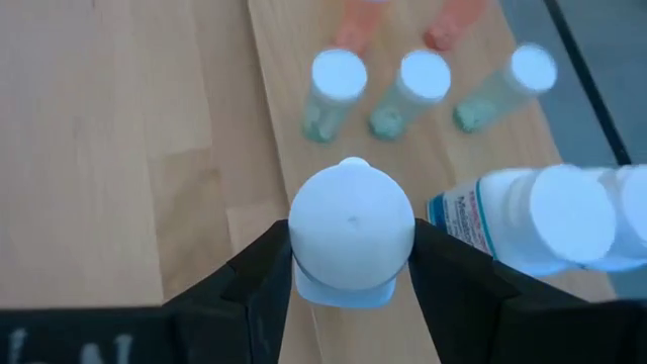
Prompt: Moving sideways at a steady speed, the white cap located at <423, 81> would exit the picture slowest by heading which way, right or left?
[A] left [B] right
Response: A

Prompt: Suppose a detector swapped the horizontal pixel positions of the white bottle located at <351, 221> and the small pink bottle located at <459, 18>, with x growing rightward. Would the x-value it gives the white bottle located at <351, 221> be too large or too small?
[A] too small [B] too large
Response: B

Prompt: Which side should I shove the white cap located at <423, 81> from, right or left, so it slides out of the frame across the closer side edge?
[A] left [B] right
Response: A

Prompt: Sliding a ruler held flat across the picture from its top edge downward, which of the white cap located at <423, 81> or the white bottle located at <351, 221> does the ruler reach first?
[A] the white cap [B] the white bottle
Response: A

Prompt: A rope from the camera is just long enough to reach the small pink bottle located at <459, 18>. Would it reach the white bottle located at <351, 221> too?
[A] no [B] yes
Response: B

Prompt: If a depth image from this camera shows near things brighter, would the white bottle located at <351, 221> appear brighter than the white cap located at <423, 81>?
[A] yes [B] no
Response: A

